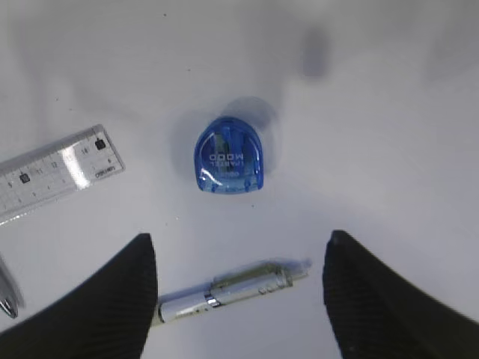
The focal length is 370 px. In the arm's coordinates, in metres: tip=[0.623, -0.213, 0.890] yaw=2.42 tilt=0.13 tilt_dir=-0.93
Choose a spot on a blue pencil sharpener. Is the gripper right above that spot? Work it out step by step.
Blue pencil sharpener: at (228, 152)
Going straight down, the gripper lands at: (252, 157)
Gap right in the image ≈ -0.012 m
Gap up in the image ≈ 0.003 m
Image right, in the arm's axes = (cos(yaw), sin(yaw)) = (cos(2.42), sin(2.42)) = (-0.751, 0.661)
Image up, in the arm's axes = (-sin(yaw), cos(yaw)) = (-0.661, -0.751)
Move = gap right · image right + gap up · image up = -0.012 · (-0.751, 0.661) + 0.003 · (-0.661, -0.751) = (0.007, -0.010) m
Target = tip + move = (0.623, -0.213) + (0.007, -0.010) = (0.630, -0.223) m
Length of the move = √(0.007² + (-0.010)²) = 0.012 m
Lined up (within 0.02 m)? 0.012 < 0.02, so yes
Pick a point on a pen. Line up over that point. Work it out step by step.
Pen: at (270, 277)
Going straight down, the gripper lands at: (252, 157)
Gap right in the image ≈ 0.012 m
Gap up in the image ≈ -0.076 m
Image right, in the arm's axes = (cos(yaw), sin(yaw)) = (cos(2.42), sin(2.42)) = (-0.751, 0.661)
Image up, in the arm's axes = (-sin(yaw), cos(yaw)) = (-0.661, -0.751)
Move = gap right · image right + gap up · image up = 0.012 · (-0.751, 0.661) + (-0.076) · (-0.661, -0.751) = (0.041, 0.065) m
Target = tip + move = (0.623, -0.213) + (0.041, 0.065) = (0.664, -0.148) m
Length of the move = √(0.041² + 0.065²) = 0.077 m
Lined up already (within 0.02 m)? 0.077 ≥ 0.02, so no
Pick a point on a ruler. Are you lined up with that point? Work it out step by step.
Ruler: at (63, 167)
Going straight down, the gripper lands at: (252, 157)
Gap right in the image ≈ -0.112 m
Gap up in the image ≈ -0.016 m
Image right, in the arm's axes = (cos(yaw), sin(yaw)) = (cos(2.42), sin(2.42)) = (-0.751, 0.661)
Image up, in the arm's axes = (-sin(yaw), cos(yaw)) = (-0.661, -0.751)
Move = gap right · image right + gap up · image up = -0.112 · (-0.751, 0.661) + (-0.016) · (-0.661, -0.751) = (0.095, -0.062) m
Target = tip + move = (0.623, -0.213) + (0.095, -0.062) = (0.718, -0.275) m
Length of the move = √(0.095² + (-0.062)²) = 0.113 m
Lined up (within 0.02 m)? 0.113 ≥ 0.02, so no
